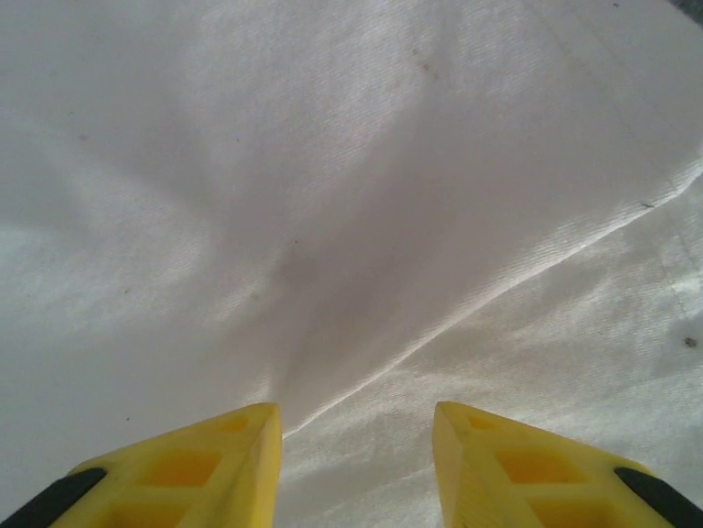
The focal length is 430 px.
Tell me the distance between the camera and the point at column 317, row 321. No need to be exact.
The point at column 317, row 321 sits about 11 cm away.
does the point at column 524, row 348 exceed 20 cm in distance from the camera
Yes or no?
No.
how far is the point at column 149, row 124 from the point at column 355, row 120 in real life
No need to be exact.
5 cm
How far is the point at column 145, row 95 from where the picture was taken? No need to be exact.
That's 11 cm.
Say the depth of the point at column 355, row 120. No need to be exact.
Roughly 10 cm from the viewpoint.
Given 20 cm, is the point at column 149, row 124 nearer the camera than that? Yes or no?
Yes.
